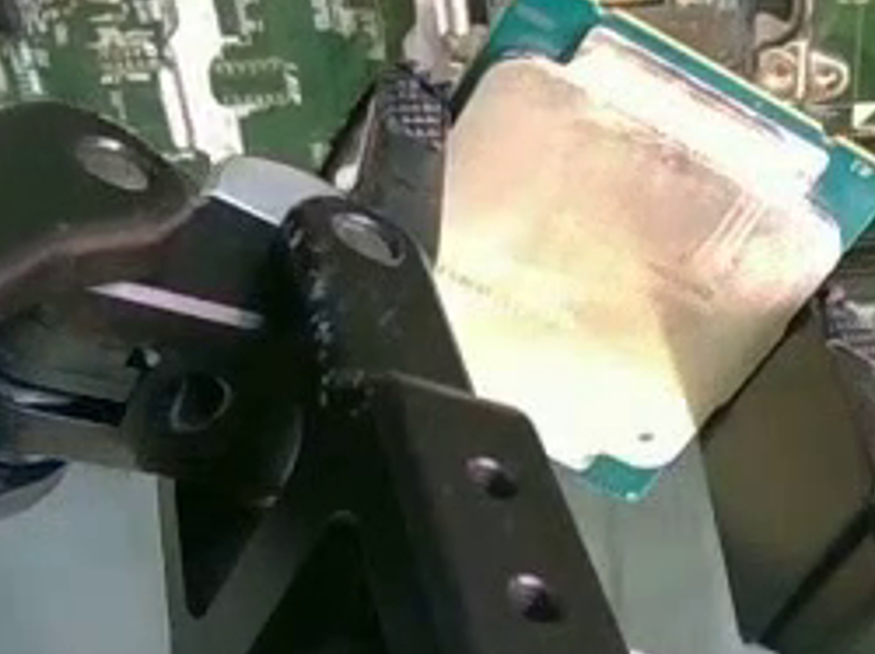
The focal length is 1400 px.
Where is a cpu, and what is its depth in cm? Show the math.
Location: (642, 253)
Edges: (444, 150), (774, 342)
Size in pixels = √((774 - 444)² + (342 - 150)²) = 382 px
True size ≈ 4.1 cm
Depth = focal length × true size / size in pixels = 1400 × 4.1 / 382 = 15.0 cm
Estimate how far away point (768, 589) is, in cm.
13.2
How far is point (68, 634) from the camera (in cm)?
28.0
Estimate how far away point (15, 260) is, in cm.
8.9
